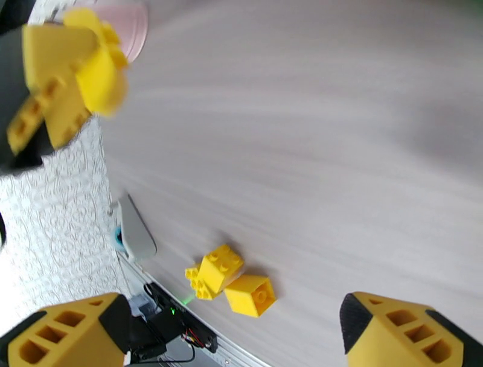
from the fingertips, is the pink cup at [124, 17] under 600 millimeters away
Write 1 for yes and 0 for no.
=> 1
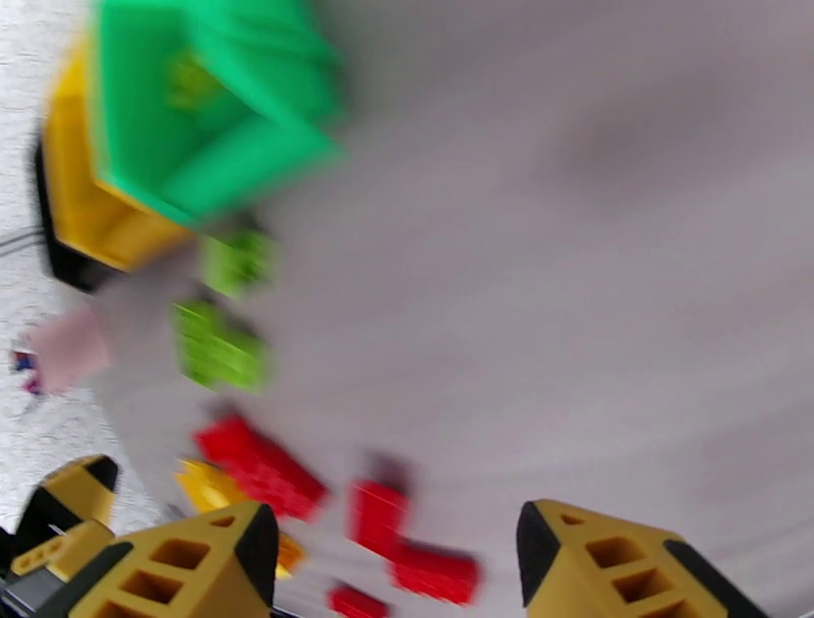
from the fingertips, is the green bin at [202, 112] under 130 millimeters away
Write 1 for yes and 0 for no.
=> 0
